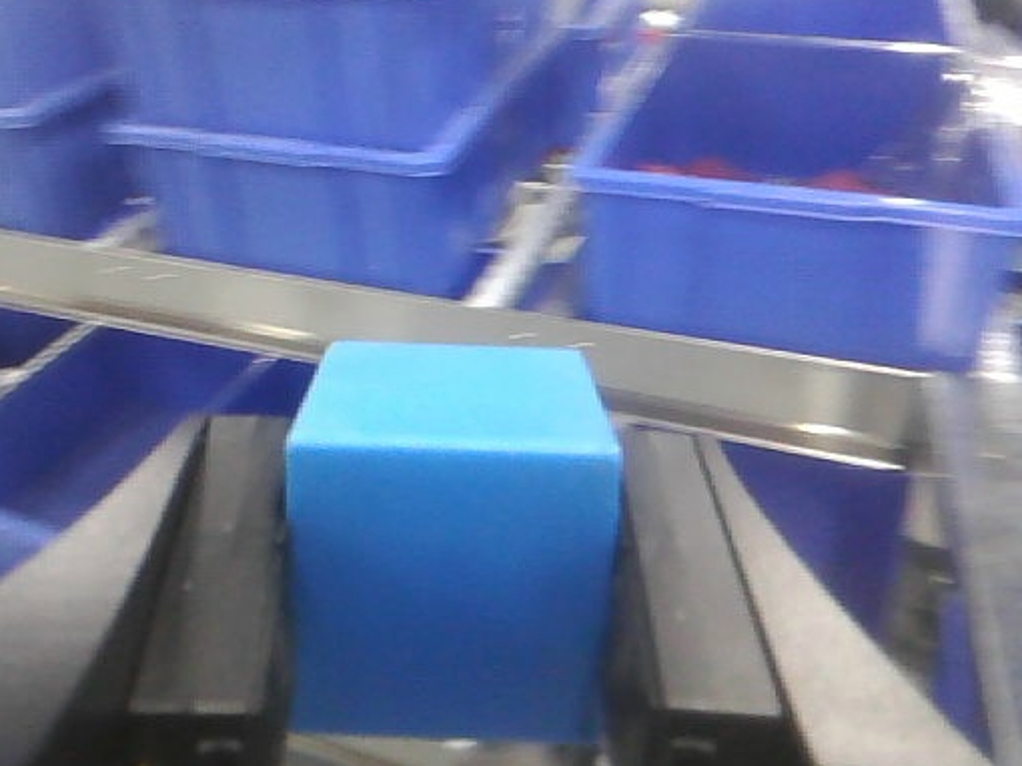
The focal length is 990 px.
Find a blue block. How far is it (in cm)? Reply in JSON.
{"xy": [455, 468], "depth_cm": 9.5}
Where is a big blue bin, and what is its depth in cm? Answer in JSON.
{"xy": [780, 265], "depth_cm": 80.9}
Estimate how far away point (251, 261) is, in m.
1.022
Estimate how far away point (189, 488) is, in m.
0.098
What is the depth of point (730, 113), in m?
1.337
